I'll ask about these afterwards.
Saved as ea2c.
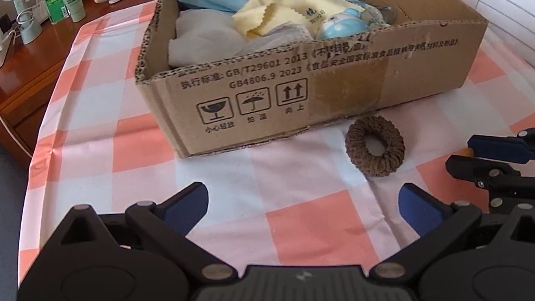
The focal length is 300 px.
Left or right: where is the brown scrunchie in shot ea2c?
right
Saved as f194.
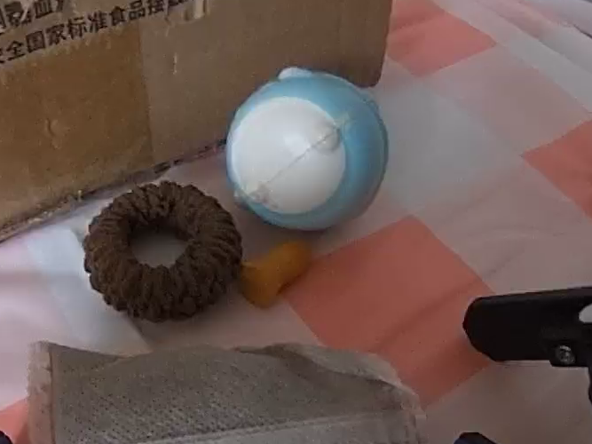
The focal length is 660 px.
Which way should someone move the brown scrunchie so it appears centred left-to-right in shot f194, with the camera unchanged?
right
